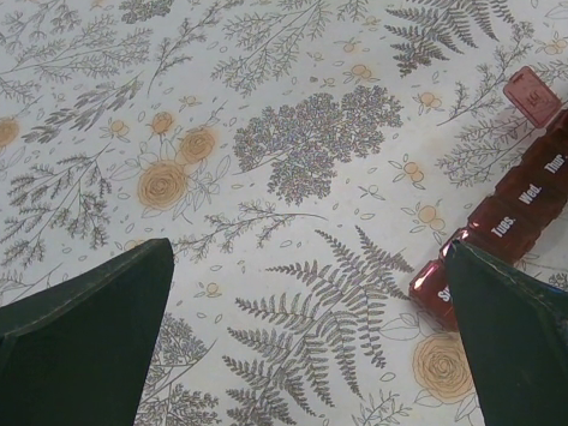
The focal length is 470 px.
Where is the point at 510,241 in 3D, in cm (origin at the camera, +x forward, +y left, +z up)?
(27.9, -13.8, -1.8)

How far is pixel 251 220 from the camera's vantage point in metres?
0.341

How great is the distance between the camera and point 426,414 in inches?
10.87

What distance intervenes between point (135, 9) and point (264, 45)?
0.449 ft

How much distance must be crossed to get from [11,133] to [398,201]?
0.327m

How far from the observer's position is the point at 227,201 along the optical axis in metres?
0.349

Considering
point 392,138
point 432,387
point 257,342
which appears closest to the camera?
point 432,387

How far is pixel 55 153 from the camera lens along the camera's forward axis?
39.3cm

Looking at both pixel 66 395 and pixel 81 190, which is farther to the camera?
pixel 81 190

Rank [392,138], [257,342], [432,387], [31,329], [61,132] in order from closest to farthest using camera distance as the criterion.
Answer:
[31,329] → [432,387] → [257,342] → [392,138] → [61,132]

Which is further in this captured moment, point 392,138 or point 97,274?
point 392,138

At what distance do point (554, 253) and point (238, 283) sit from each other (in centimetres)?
20.9

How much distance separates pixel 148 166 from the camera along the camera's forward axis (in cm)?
37.3

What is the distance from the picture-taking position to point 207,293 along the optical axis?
327 millimetres

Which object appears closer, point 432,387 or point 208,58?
point 432,387

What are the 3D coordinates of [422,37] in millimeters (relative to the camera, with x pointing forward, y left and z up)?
(370, -112, 142)

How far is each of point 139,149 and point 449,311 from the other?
0.855ft

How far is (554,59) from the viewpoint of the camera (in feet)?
1.123

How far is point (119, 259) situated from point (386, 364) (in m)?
0.212

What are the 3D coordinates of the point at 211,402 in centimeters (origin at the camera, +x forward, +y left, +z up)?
(30.2, 4.5, -11.9)

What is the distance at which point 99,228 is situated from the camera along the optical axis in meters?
0.361

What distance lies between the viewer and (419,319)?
0.296m

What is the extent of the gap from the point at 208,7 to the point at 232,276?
0.249 m
